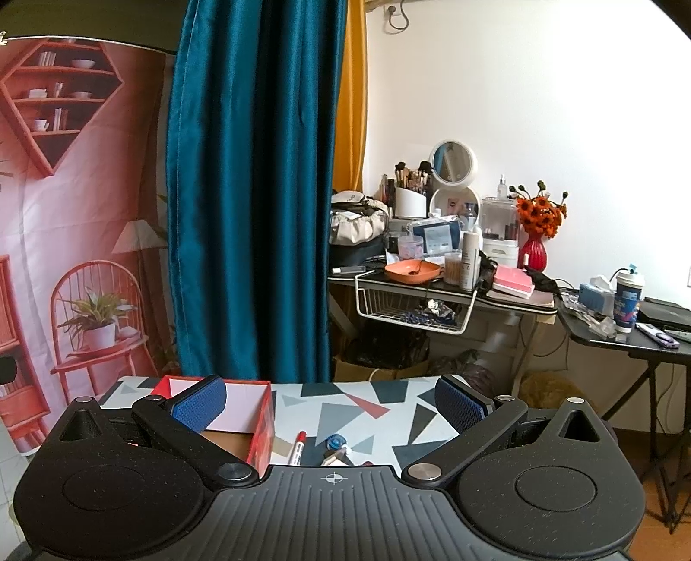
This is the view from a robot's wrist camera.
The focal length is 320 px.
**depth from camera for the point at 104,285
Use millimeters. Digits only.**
1029

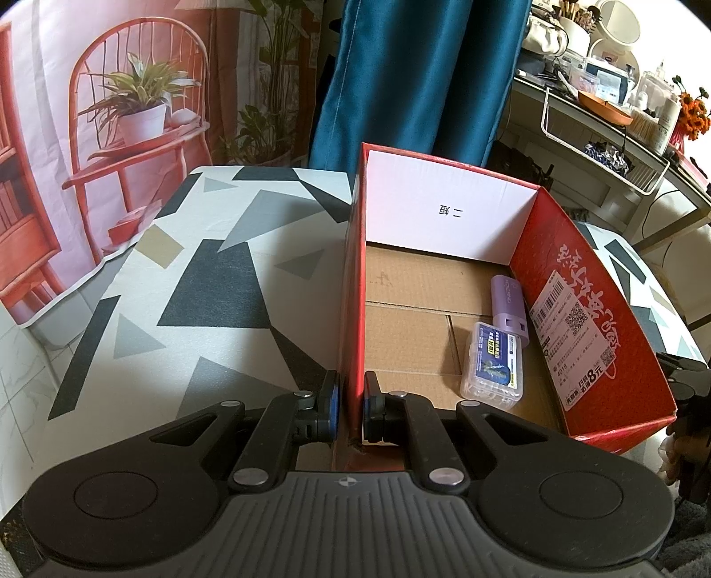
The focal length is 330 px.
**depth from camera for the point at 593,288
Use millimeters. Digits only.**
246

